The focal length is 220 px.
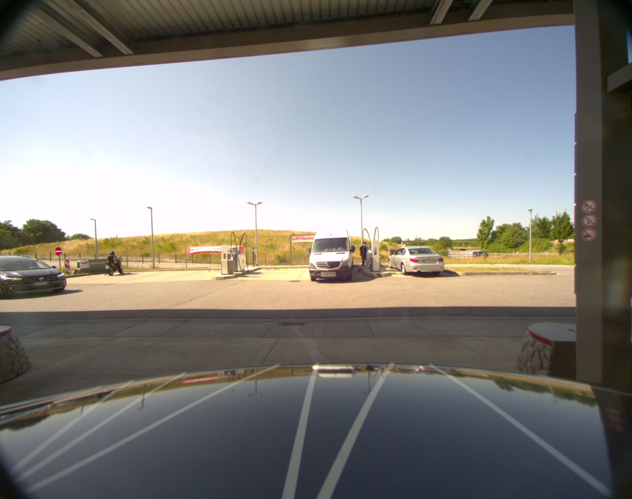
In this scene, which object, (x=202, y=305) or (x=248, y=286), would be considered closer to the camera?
(x=202, y=305)

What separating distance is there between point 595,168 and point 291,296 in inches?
290

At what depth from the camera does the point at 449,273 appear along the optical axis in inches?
464

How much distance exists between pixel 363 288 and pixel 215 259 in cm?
3489

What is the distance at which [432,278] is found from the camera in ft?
36.4

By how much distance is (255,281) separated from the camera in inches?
464

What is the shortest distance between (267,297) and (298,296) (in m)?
1.11

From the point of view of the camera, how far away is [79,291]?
10.7 metres

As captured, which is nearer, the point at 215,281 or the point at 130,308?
the point at 130,308

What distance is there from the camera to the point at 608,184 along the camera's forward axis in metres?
1.57

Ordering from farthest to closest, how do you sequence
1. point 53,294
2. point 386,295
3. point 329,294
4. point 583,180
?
point 53,294, point 329,294, point 386,295, point 583,180

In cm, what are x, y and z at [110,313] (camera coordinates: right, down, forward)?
(-589, 176, 633)

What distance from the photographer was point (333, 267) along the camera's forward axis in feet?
31.9

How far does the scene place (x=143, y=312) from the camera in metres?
6.30

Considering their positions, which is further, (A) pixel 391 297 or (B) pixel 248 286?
(B) pixel 248 286

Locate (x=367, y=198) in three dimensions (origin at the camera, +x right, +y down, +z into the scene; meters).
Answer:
(3.72, -4.01, 16.54)

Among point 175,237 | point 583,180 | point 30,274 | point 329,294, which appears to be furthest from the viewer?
point 175,237

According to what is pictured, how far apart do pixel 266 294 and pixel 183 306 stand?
2.77 m

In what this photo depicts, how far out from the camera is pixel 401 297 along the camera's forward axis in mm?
7135

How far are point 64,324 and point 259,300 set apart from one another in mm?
4737

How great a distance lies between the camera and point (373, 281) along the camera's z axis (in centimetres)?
1054

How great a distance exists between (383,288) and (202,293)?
23.9 ft

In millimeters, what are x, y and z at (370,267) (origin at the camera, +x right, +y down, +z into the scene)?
(2932, 858, 12191)
